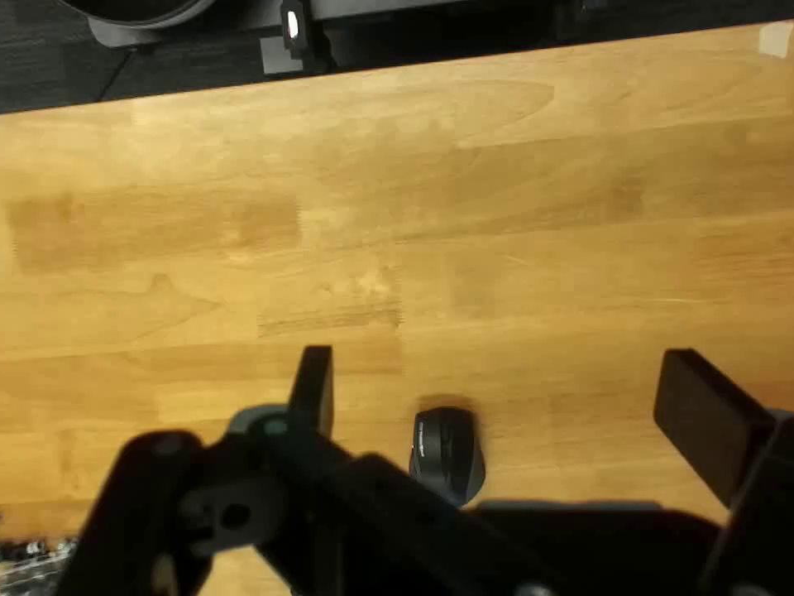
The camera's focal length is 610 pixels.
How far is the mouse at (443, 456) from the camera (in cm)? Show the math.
Physical span ~ 6.6 cm
Opposite edges: (411, 456), (482, 456)
Apparent span = 482 - 411 = 71 px
Distance = focal length * physical span / apparent span = 610 * 6.6 / 71 = 56.7 cm
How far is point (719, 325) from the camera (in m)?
0.537
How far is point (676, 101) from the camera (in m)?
0.499
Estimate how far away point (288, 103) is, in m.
0.524
